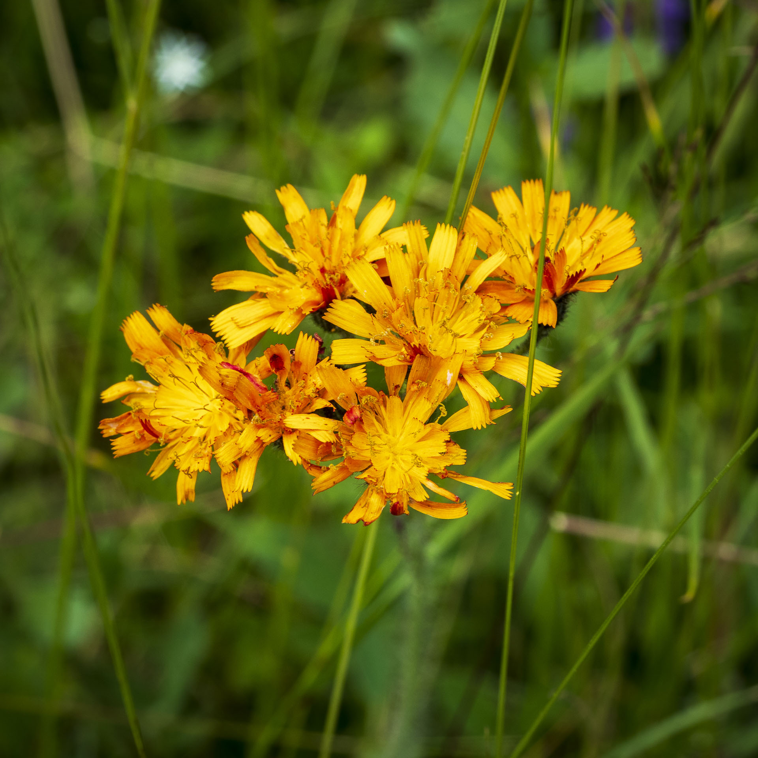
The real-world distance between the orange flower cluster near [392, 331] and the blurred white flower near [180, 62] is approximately 13cm.
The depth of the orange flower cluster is 9cm.
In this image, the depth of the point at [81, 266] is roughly 18cm.
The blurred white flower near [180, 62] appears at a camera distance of 19cm.
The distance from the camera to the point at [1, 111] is 19cm.
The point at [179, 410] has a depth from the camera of 9cm.
